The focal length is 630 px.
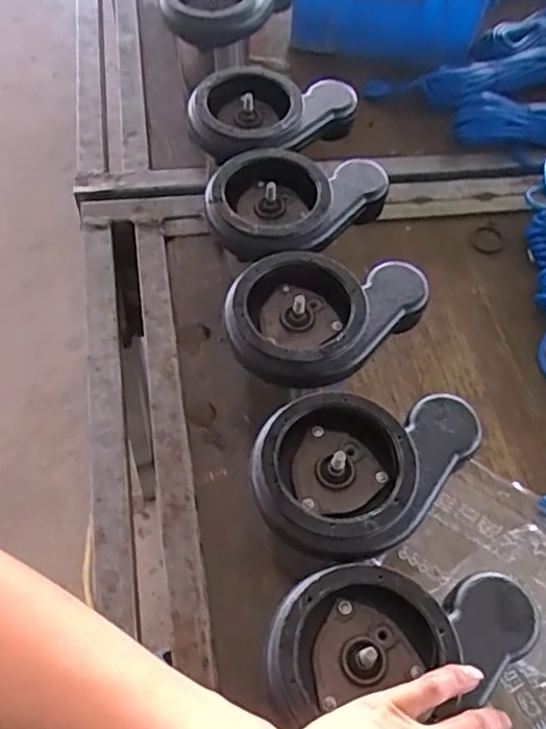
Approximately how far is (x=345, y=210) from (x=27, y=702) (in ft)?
1.569

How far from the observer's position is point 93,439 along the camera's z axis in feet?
2.142

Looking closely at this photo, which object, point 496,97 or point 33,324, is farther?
point 33,324

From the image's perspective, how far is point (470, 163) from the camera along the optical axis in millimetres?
962

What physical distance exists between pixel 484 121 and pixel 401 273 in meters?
0.514

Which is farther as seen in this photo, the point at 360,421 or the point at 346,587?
the point at 360,421

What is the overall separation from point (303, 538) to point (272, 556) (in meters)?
0.154

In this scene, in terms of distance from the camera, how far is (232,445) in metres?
0.657

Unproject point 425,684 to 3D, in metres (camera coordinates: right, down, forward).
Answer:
(0.083, 0.173, 0.336)

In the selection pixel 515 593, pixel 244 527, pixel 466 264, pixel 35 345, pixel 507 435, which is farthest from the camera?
pixel 35 345

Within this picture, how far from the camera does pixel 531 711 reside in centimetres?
50.7

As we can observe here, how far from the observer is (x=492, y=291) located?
80.5 cm

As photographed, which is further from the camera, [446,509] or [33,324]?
[33,324]

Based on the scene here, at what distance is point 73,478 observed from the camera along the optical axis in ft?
4.707

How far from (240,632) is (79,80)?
868mm

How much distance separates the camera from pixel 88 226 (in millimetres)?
809

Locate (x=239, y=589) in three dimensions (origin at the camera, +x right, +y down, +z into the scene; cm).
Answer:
(-3.1, 20.3, 56.1)

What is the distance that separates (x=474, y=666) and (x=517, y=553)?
0.771 feet

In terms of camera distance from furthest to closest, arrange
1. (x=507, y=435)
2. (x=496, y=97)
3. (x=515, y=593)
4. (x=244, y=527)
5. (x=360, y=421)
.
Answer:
(x=496, y=97) → (x=507, y=435) → (x=244, y=527) → (x=360, y=421) → (x=515, y=593)

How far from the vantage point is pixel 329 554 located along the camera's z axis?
16.39 inches

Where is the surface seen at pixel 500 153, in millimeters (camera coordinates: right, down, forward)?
(343, -316, 966)

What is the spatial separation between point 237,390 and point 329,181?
0.229m

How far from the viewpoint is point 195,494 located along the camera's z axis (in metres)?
0.629
